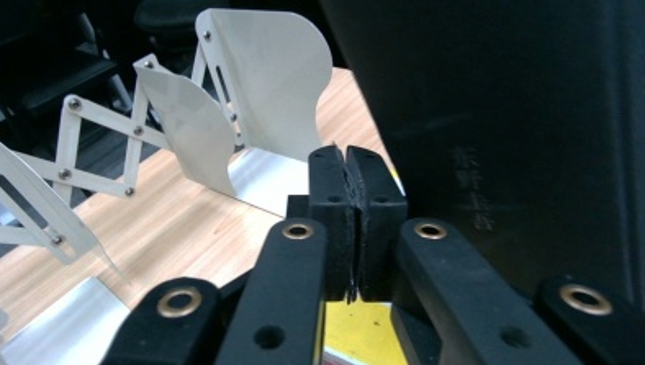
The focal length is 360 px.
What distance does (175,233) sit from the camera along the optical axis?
36.2 centimetres

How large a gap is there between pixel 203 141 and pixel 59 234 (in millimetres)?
145

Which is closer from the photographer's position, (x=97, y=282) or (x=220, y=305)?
(x=220, y=305)

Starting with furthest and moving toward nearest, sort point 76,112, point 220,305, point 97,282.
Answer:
point 97,282 > point 76,112 > point 220,305

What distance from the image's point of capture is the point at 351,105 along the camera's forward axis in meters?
0.513

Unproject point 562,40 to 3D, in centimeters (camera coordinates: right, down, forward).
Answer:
(4.5, -2.7, 6.7)

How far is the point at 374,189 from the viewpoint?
0.301 ft

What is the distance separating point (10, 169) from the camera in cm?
24.9

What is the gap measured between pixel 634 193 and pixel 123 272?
0.371 m

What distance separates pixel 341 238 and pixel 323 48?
10.22 inches

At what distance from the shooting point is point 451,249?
0.232ft

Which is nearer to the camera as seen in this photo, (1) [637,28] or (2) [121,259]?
(1) [637,28]

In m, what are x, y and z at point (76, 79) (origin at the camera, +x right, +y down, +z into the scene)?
(-0.925, -0.387, 1.312)

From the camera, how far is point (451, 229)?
0.257 feet

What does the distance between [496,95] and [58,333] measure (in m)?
0.366

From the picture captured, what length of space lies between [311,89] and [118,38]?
190.4cm

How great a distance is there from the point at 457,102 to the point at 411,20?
2.2cm

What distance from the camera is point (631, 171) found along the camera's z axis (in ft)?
0.241

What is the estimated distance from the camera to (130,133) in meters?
0.323

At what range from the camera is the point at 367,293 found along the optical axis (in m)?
0.093

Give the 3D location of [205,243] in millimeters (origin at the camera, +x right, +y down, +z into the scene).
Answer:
(-116, 60, 348)

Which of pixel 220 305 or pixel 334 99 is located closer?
pixel 220 305

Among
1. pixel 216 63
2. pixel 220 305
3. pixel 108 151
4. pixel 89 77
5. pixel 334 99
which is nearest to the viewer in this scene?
pixel 220 305
